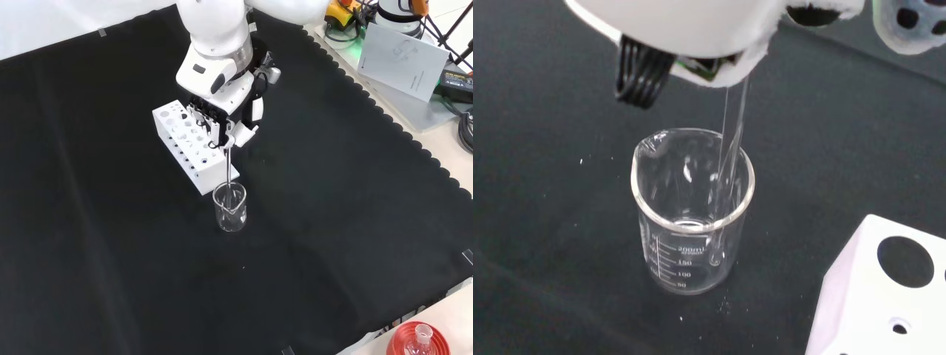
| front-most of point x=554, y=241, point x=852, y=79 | point x=554, y=241 |
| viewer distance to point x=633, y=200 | 0.346 metres |
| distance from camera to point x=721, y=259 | 0.273 metres |
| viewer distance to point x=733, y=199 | 0.273 metres |
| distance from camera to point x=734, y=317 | 0.299 metres |
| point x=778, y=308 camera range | 0.304 metres |
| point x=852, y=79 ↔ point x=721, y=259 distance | 0.255 metres |
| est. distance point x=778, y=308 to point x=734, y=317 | 0.031 metres |
